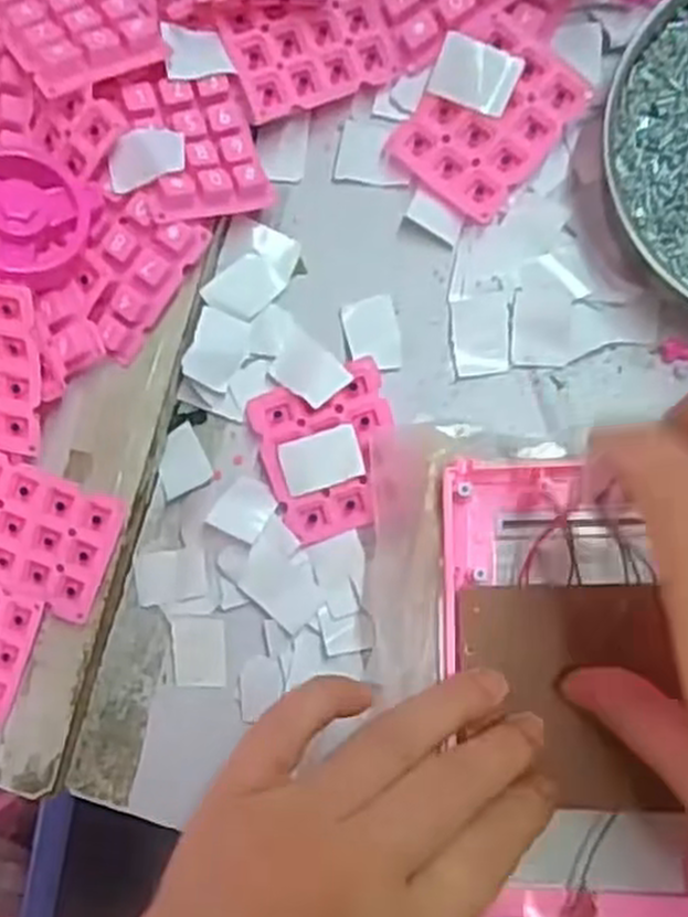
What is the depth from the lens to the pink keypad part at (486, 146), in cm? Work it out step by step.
Edges: (545, 44), (433, 197)
True size across the view ≈ 7.0 cm
Size in pixels = √((545 - 433)² + (197 - 44)²) = 190 px
Focal length ≈ 890 px
Distance = focal length × true size / size in pixels = 890 × 7.0 / 190 = 32.8 cm
